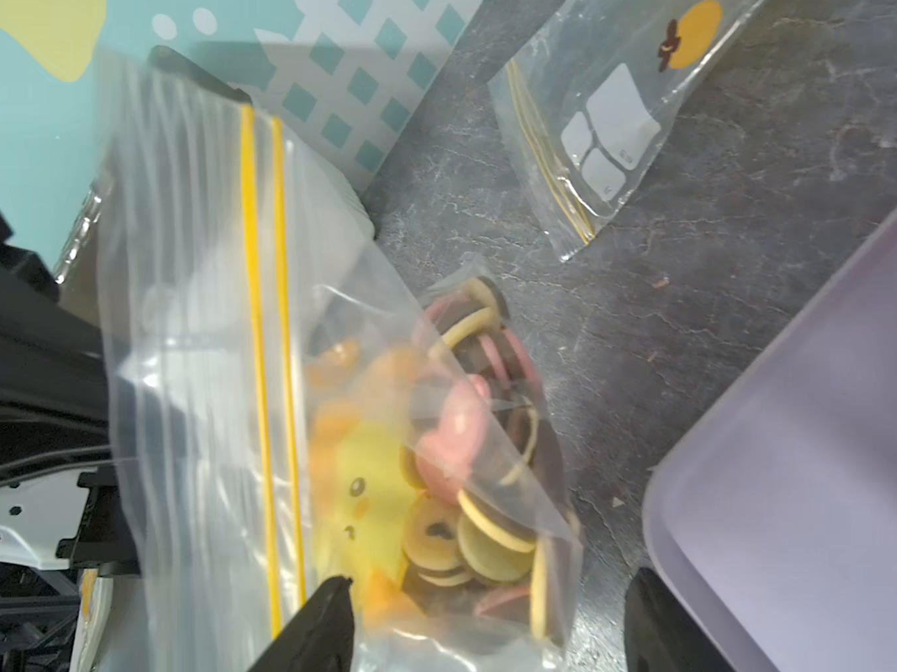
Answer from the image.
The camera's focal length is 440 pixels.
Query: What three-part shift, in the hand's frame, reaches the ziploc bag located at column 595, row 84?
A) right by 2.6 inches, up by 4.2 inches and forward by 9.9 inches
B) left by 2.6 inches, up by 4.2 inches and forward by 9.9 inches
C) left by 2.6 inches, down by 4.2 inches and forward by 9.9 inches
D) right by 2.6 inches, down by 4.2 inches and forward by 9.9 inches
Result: A) right by 2.6 inches, up by 4.2 inches and forward by 9.9 inches
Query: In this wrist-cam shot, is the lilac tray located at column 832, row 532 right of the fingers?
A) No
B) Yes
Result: B) Yes
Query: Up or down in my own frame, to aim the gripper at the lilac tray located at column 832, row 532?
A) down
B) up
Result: A) down
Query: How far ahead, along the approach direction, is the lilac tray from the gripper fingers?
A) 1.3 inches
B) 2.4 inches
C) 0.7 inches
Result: B) 2.4 inches
